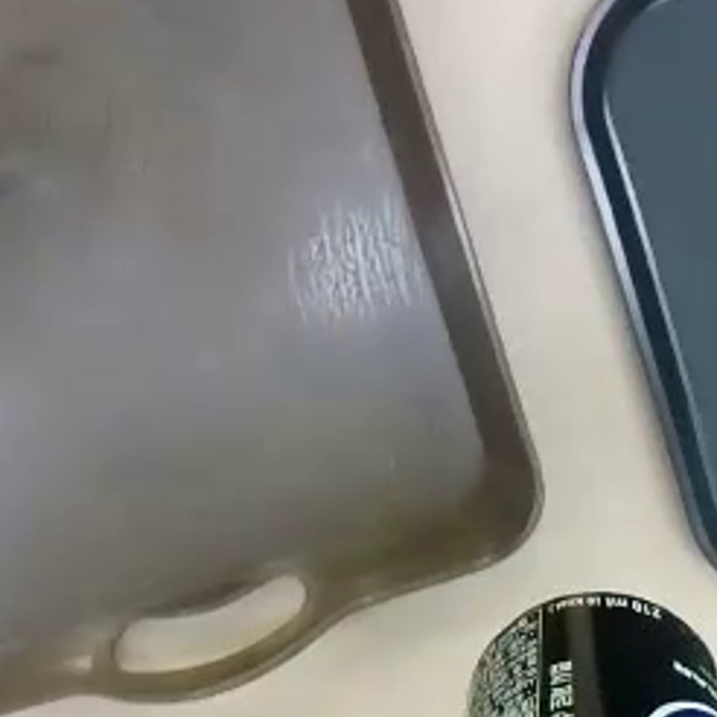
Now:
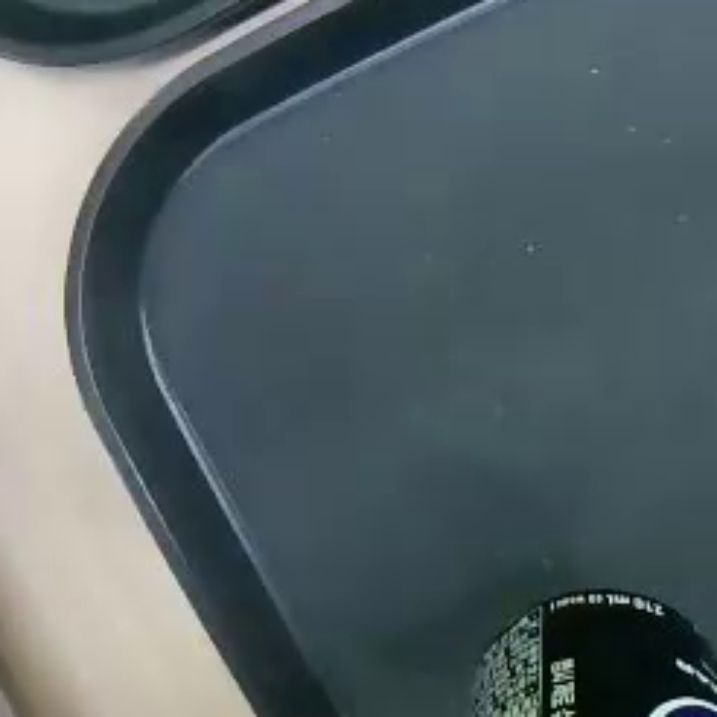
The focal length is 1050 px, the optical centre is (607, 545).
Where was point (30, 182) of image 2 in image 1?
out of view
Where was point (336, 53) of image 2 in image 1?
out of view
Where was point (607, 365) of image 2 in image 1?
out of view
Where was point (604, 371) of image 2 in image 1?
out of view
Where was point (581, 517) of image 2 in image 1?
out of view
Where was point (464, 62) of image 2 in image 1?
out of view
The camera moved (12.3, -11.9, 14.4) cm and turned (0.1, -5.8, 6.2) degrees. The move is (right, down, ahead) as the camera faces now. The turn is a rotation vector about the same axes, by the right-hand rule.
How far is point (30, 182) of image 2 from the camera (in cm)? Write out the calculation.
In image 1: out of view, so can't triangulate
Depth ≈ 21.0 cm
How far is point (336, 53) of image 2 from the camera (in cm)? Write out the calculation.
In image 1: out of view, so can't triangulate
Depth ≈ 20.8 cm
